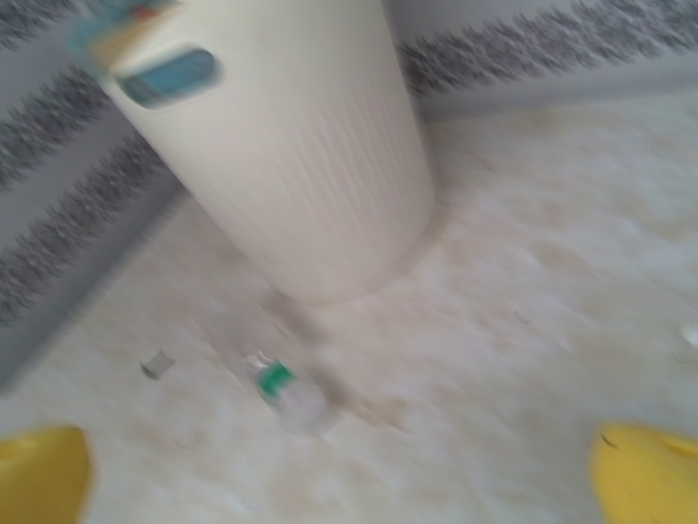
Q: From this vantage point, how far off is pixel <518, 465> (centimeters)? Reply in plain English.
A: Relative to the camera, pixel <518, 465> sits at a depth of 33.2 centimetres.
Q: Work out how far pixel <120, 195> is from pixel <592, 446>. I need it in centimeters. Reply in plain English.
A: Straight-line distance, pixel <120, 195> to pixel <592, 446>: 76.9 centimetres.
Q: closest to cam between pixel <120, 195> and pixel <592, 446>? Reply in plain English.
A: In this photo, of pixel <120, 195> and pixel <592, 446>, the one closer to the camera is pixel <592, 446>.
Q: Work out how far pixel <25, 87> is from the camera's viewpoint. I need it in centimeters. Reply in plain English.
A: From where the picture was taken, pixel <25, 87> is about 70.0 centimetres away.
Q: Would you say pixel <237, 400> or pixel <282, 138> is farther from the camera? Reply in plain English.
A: Comparing pixel <282, 138> and pixel <237, 400>, the more distant object is pixel <237, 400>.
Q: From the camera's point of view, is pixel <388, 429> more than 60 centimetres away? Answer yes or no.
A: No.
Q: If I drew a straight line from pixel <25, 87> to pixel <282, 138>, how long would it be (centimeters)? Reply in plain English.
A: The straight-line distance between pixel <25, 87> and pixel <282, 138> is 53.7 centimetres.
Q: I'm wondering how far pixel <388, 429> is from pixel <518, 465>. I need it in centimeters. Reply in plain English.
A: Pixel <518, 465> and pixel <388, 429> are 9.7 centimetres apart.
